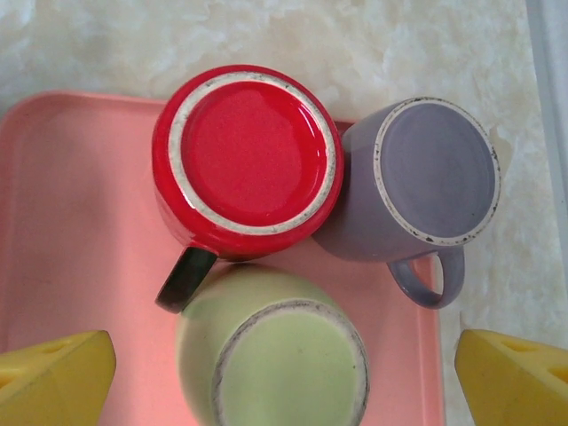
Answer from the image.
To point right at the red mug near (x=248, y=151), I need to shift one centimetre to the left and three centimetres up.
